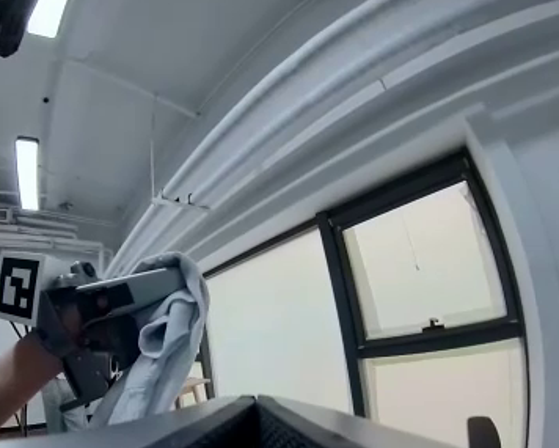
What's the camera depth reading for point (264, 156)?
about 129.5cm

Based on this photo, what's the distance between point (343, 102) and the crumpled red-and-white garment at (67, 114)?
I can't spot any crumpled red-and-white garment.

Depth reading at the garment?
about 17.3cm

